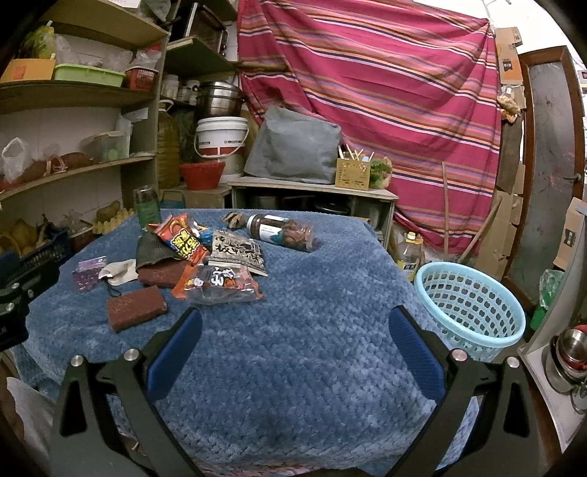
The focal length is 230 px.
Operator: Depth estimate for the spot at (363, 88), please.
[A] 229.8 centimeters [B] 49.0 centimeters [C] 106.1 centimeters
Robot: [C]
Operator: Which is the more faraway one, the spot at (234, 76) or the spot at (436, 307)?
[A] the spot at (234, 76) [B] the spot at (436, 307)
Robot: [A]
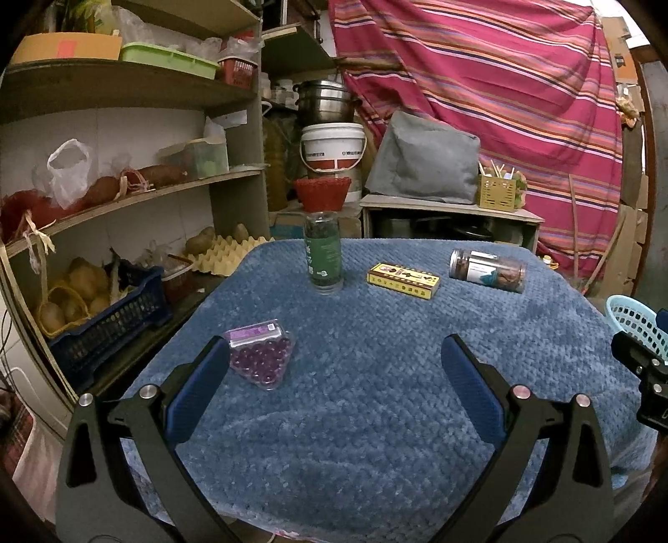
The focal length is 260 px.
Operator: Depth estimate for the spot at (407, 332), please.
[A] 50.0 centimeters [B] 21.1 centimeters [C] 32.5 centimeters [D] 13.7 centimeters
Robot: [C]
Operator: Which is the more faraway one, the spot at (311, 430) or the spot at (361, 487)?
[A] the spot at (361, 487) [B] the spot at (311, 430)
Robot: [B]
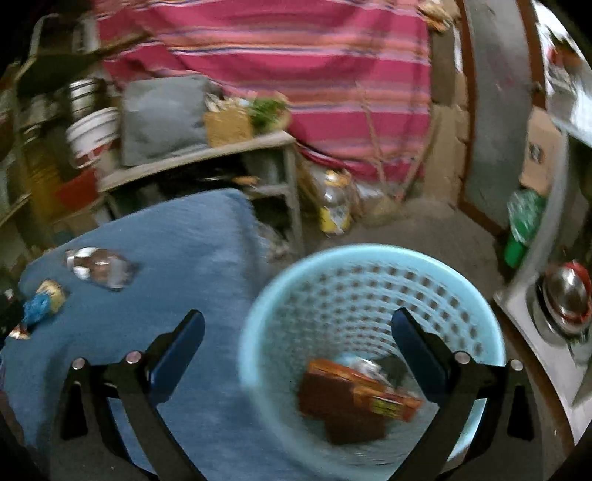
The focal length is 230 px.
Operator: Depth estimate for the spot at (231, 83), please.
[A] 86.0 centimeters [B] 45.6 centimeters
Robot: [A]
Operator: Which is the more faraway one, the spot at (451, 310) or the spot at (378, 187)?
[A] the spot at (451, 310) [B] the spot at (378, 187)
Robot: [B]
